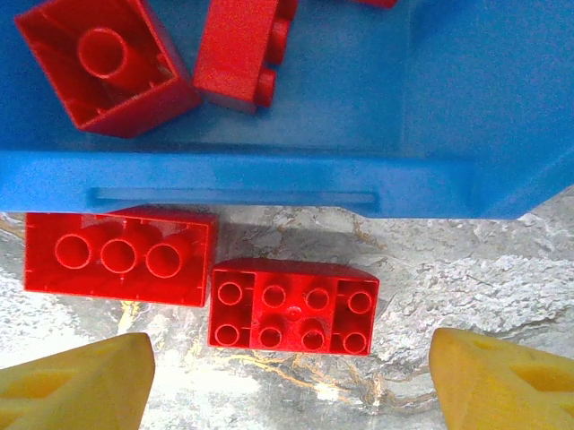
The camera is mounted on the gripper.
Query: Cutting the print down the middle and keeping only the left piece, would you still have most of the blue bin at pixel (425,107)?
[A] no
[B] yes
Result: [A]
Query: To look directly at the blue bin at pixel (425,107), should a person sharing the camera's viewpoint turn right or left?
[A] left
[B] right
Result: [B]
